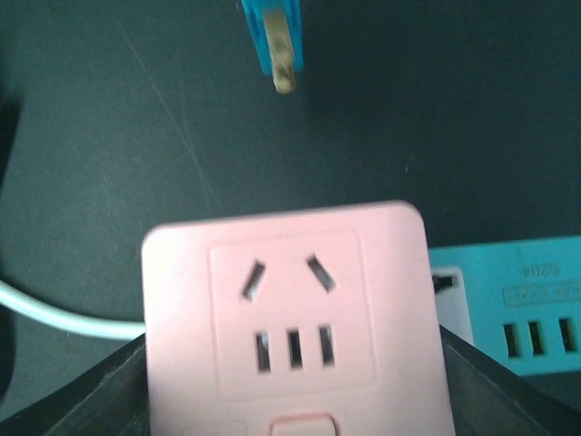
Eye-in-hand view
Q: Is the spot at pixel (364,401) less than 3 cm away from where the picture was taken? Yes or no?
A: No
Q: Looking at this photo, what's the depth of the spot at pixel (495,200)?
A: ~17.0 cm
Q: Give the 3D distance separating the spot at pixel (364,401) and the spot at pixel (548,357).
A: ~10.2 cm
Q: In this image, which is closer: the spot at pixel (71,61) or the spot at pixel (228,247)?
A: The spot at pixel (228,247)
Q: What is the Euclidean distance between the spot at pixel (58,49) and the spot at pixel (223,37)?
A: ~8.3 cm
